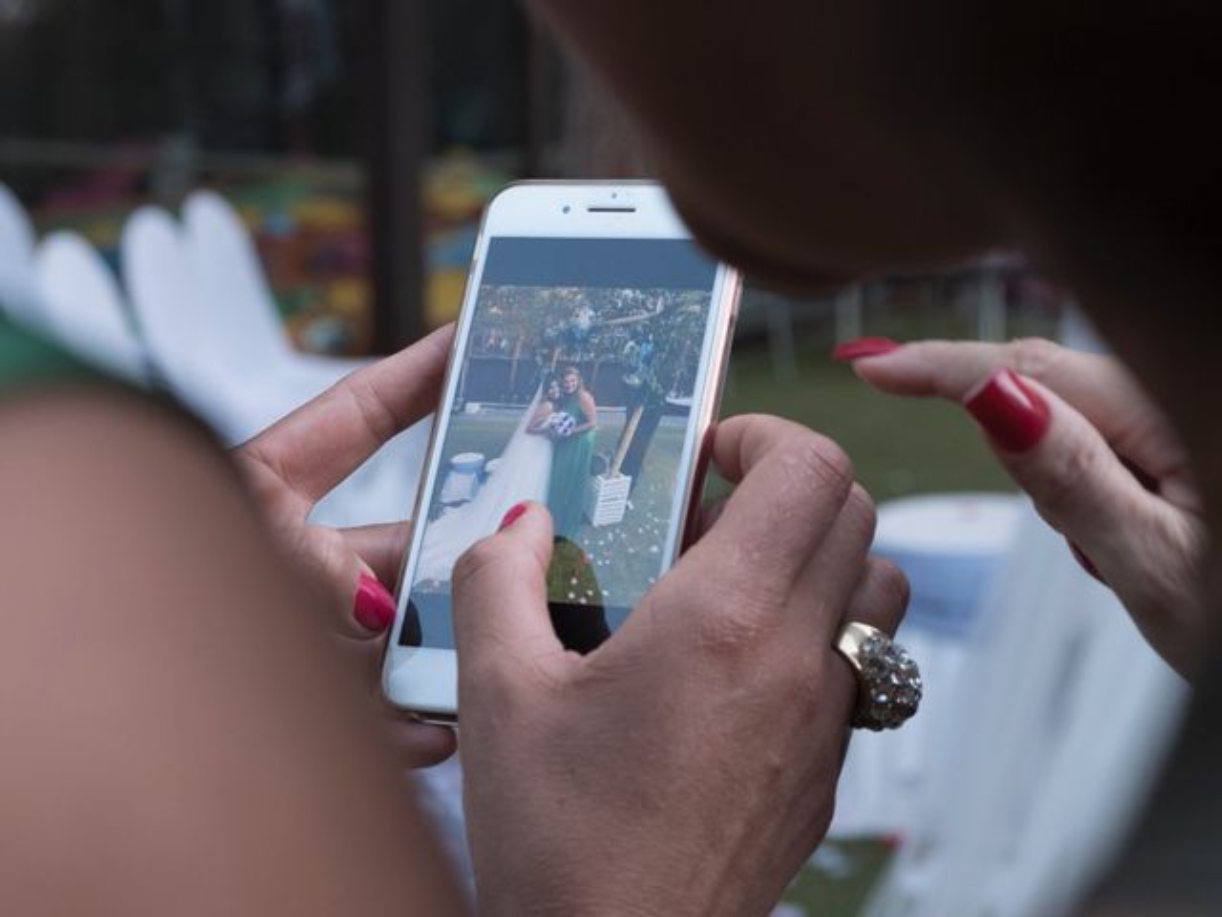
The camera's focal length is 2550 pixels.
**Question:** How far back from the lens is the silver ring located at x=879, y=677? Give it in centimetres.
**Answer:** 62.1cm

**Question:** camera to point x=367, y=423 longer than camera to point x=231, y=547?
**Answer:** Yes

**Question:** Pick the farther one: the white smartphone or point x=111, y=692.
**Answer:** The white smartphone

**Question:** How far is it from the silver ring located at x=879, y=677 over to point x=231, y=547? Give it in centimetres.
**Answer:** 20.5cm

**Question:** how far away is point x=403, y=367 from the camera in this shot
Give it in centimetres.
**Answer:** 72.2cm

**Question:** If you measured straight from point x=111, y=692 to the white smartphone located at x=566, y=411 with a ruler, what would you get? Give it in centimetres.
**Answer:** 26.9cm

